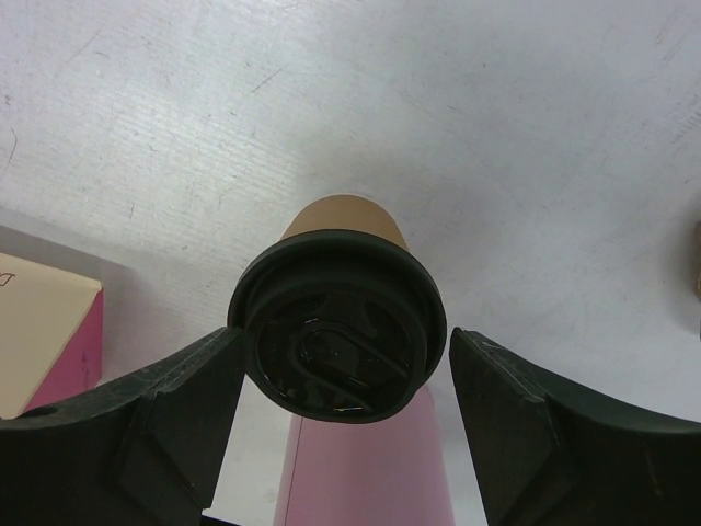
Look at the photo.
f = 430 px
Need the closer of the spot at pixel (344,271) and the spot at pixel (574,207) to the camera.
The spot at pixel (344,271).
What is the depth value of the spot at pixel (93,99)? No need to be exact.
Roughly 219 millimeters.
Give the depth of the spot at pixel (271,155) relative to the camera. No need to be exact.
Roughly 231 millimeters.
